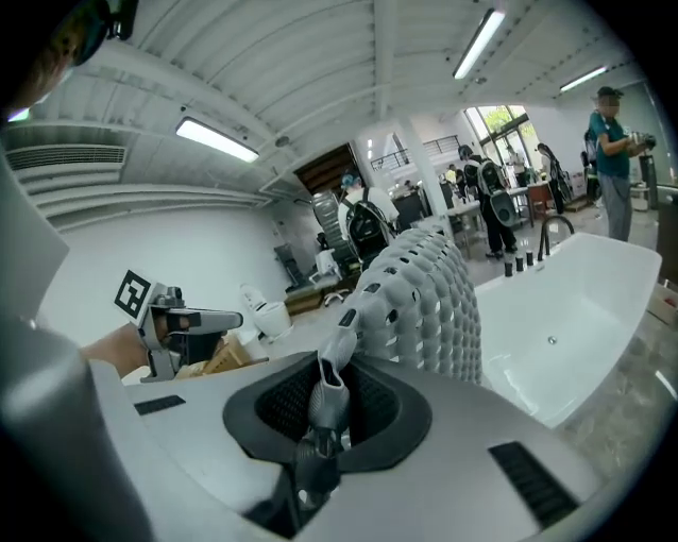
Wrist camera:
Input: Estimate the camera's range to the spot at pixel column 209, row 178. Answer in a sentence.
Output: The distance from the camera to the spot at pixel column 209, row 178 is 1.99 m.
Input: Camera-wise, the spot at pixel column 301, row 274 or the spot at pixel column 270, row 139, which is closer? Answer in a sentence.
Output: In the comparison between the spot at pixel column 301, row 274 and the spot at pixel column 270, row 139, the closer to the camera is the spot at pixel column 270, row 139.
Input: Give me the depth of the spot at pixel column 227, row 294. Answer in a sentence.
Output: The depth of the spot at pixel column 227, row 294 is 2.25 m.
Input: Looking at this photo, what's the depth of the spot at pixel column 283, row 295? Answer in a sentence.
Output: The estimated depth of the spot at pixel column 283, row 295 from the camera is 3.54 m.
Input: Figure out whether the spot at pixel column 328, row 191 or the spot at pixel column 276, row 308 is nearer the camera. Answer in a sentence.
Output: Depth-wise, of the spot at pixel column 276, row 308 and the spot at pixel column 328, row 191, the nearer is the spot at pixel column 276, row 308.
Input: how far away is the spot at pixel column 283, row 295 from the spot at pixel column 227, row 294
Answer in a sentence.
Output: The straight-line distance between the spot at pixel column 227, row 294 and the spot at pixel column 283, row 295 is 1.39 m.
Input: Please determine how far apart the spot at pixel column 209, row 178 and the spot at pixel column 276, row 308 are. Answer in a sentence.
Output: The spot at pixel column 209, row 178 and the spot at pixel column 276, row 308 are 2.44 m apart.
